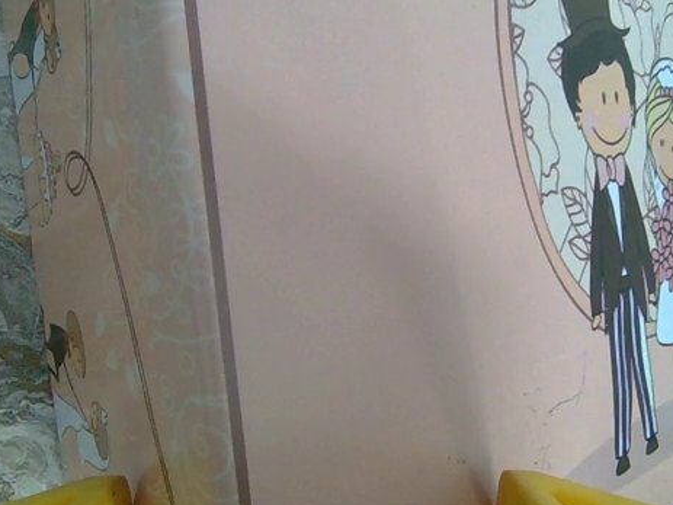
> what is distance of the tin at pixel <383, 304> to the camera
Around 8.0 cm.
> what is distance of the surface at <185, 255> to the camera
Around 6.4 cm.
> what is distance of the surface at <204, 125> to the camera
Around 6.5 cm.
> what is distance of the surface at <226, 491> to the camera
Around 6.3 cm.
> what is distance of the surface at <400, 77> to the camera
Around 8.6 cm.
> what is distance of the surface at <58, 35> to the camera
Around 8.9 cm.
